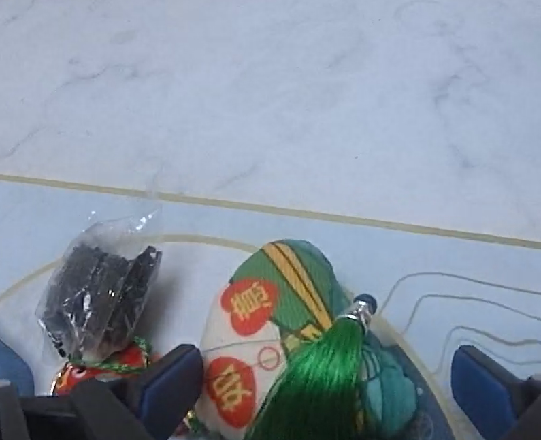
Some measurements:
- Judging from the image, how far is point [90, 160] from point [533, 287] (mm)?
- 233 mm
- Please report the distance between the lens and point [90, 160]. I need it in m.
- 0.269 m
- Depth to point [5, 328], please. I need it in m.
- 0.214 m
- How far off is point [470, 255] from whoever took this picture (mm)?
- 203 mm
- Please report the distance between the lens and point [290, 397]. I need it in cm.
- 13.7 cm
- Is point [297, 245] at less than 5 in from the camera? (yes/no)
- no
